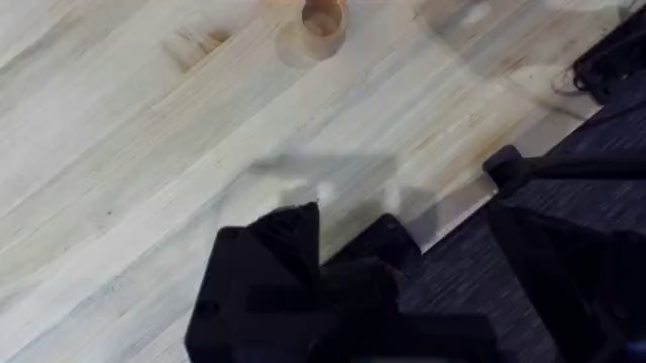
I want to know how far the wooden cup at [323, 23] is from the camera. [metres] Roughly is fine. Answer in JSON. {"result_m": 0.42}
